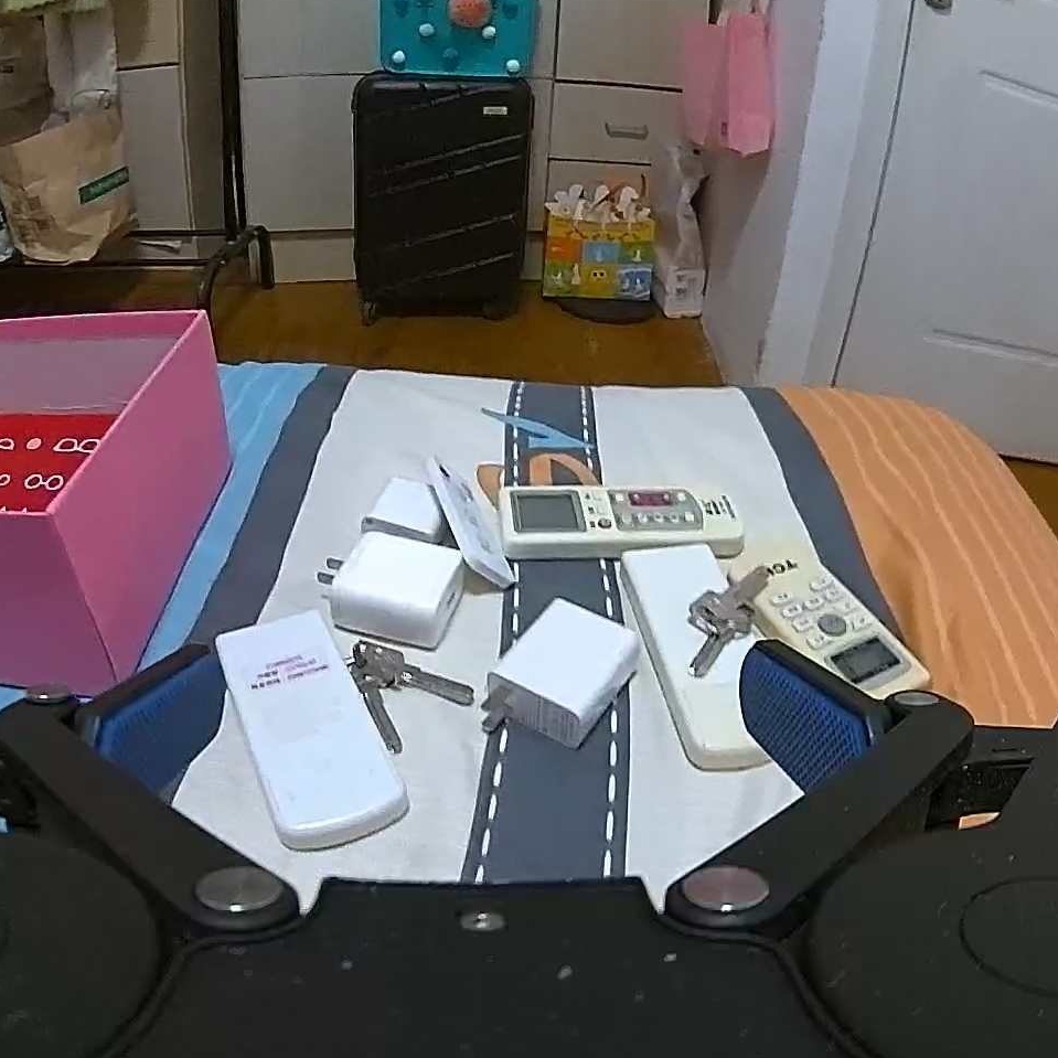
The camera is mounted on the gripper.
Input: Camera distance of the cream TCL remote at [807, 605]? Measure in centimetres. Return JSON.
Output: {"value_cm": 38.1}
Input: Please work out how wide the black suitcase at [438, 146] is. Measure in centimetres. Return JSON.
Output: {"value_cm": 35.0}
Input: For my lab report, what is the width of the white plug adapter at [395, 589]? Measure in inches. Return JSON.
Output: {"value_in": 2.5}
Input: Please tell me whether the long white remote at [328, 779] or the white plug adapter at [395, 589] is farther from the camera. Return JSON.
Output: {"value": "white plug adapter"}
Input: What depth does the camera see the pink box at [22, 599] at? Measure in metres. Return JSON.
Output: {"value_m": 0.300}
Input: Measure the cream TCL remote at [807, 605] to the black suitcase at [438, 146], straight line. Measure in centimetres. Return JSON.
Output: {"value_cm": 139.3}
